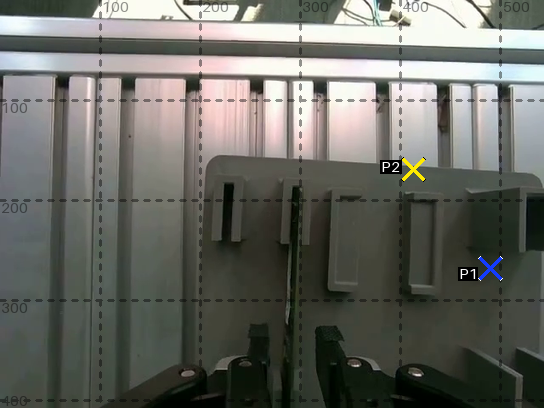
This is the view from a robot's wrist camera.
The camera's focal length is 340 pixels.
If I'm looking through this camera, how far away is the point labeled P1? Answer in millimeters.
That's 202 mm.

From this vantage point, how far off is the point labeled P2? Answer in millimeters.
203 mm, roughly.

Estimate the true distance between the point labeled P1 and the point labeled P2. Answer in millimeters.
Around 76 mm, point to point.

